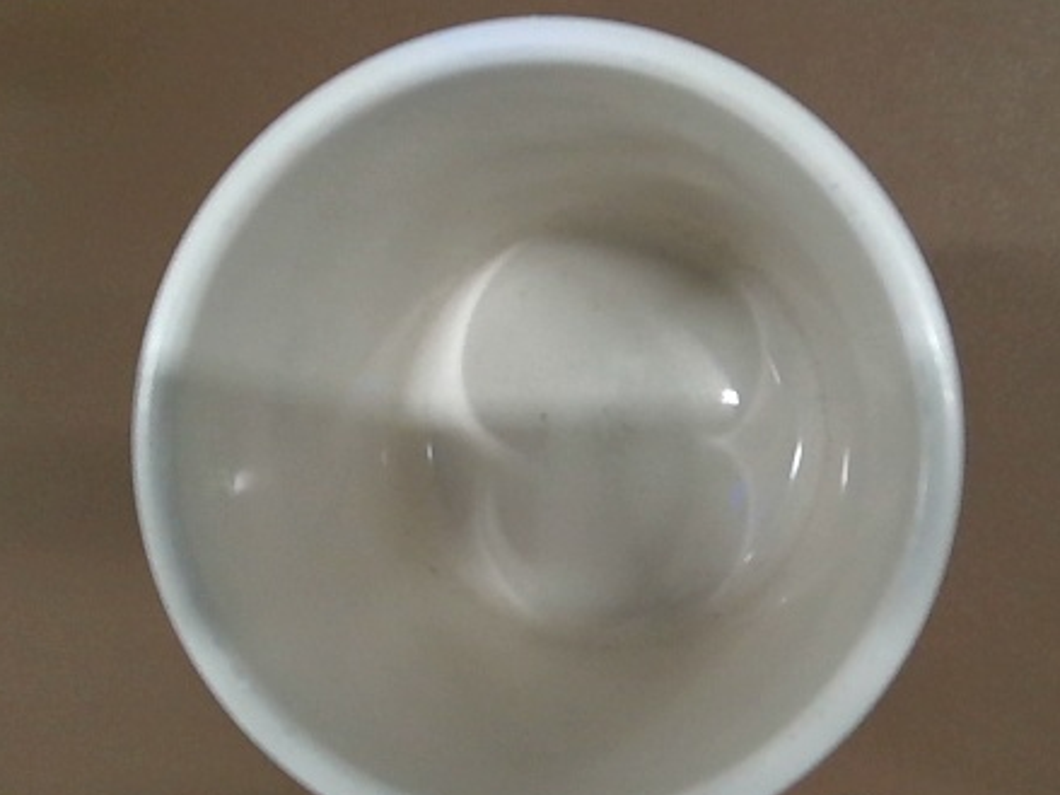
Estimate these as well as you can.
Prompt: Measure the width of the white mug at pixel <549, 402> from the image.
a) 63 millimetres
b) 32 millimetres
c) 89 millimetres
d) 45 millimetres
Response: c

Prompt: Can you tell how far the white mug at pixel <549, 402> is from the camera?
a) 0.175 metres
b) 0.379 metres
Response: a

